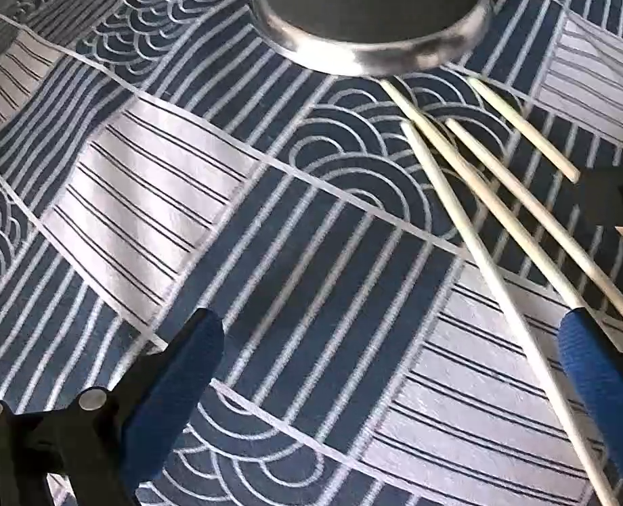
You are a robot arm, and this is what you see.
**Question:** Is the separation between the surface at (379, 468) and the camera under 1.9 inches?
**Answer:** No

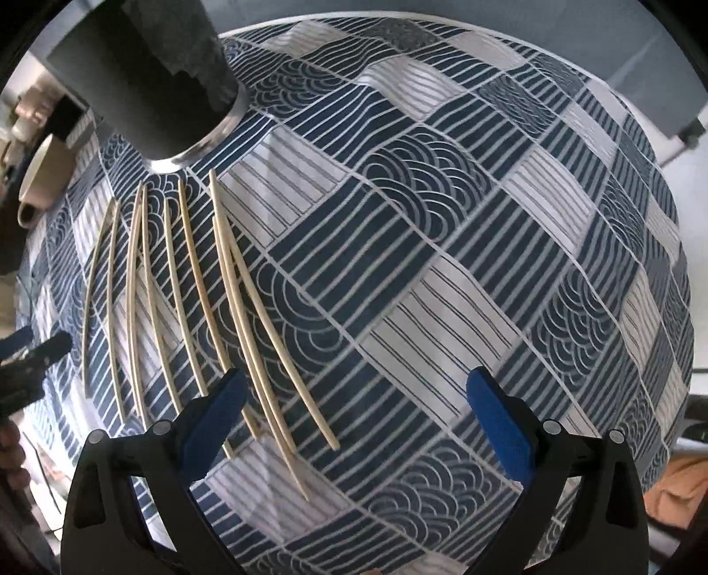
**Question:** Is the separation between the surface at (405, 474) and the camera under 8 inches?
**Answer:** Yes

